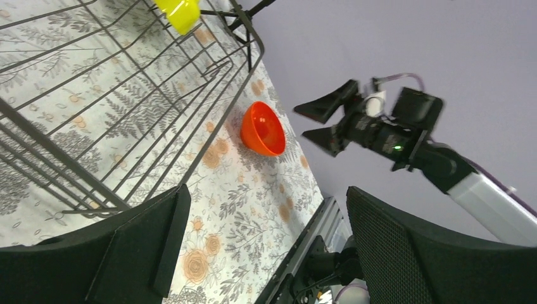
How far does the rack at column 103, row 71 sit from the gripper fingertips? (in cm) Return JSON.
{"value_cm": 30.6}
